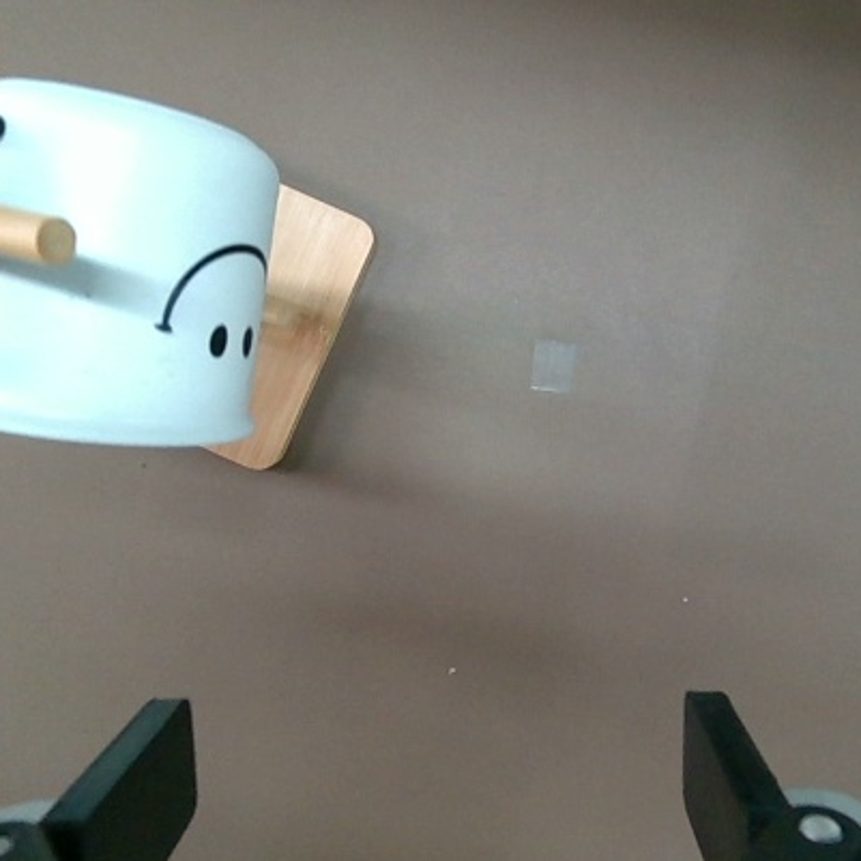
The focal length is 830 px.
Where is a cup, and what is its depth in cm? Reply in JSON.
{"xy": [125, 346], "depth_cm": 21.5}
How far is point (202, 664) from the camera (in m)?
0.50
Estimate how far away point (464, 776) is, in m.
0.50
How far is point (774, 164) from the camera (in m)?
0.49
